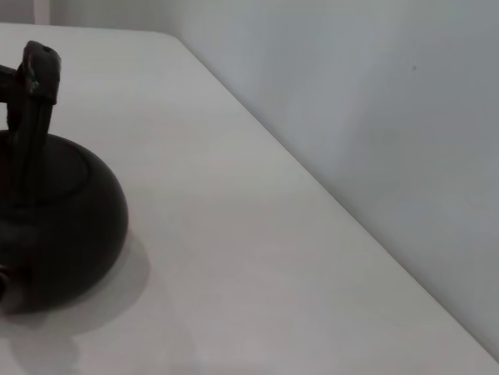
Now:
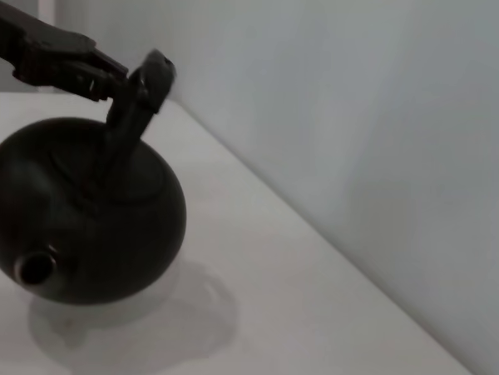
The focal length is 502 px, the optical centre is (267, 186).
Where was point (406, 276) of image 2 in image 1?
[404, 230]
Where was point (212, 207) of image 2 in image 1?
[211, 152]
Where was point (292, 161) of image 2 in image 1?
[295, 106]
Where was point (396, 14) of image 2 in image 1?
out of view
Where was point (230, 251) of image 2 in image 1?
[228, 198]
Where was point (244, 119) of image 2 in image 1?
[246, 59]
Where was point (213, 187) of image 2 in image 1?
[212, 130]
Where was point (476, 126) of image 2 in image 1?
[489, 81]
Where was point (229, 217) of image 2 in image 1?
[228, 164]
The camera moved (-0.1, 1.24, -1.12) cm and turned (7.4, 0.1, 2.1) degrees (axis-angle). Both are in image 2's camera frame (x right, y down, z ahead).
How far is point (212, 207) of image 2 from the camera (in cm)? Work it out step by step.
In image 1: (211, 152)
Lens distortion: small
Without the rotation = (211, 152) rotated by (-7.4, -0.1, -2.1) degrees = (210, 219)
Disparity in y = 219 − 207 = 12 px
Pixels from centre = 219 − 186 = 33 px
Depth = (focal length × move down − pixels from centre × move ahead) / disparity = (502 × 1.24 − 33 × (-1.12)) / 12 = (622.48 − (-36.96)) / 12 = 659.44 / 12 = 55.0 cm
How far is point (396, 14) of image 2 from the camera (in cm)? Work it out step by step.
In image 1: out of view, so can't triangulate
Depth ≈ 44.3 cm
